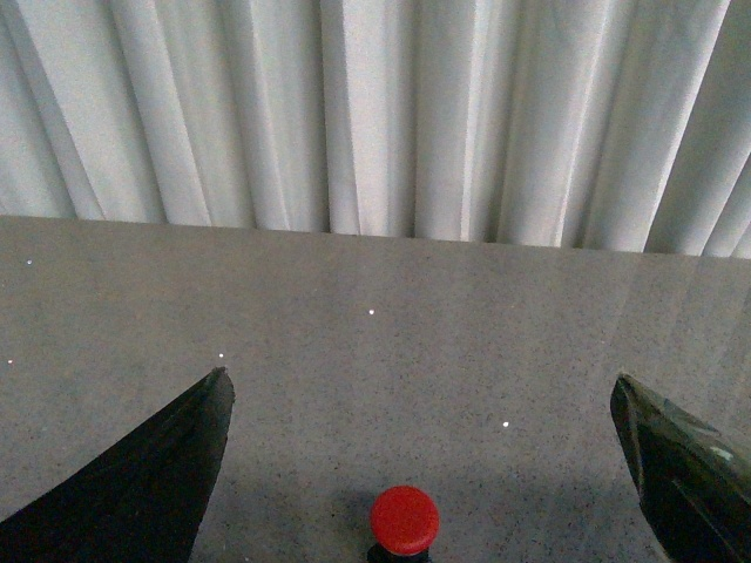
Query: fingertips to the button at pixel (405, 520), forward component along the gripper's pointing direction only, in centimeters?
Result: 7.7
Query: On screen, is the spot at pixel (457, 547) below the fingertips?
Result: yes
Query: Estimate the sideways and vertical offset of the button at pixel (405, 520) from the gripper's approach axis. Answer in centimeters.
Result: right by 0.8, down by 16.4
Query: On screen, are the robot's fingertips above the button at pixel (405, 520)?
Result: yes
